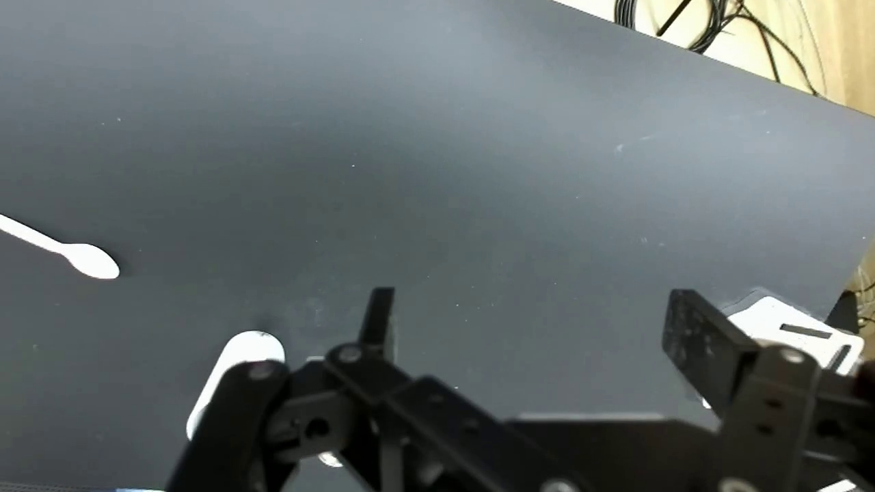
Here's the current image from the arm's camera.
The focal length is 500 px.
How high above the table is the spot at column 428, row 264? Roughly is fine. 0.00 m
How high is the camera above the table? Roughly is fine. 0.54 m
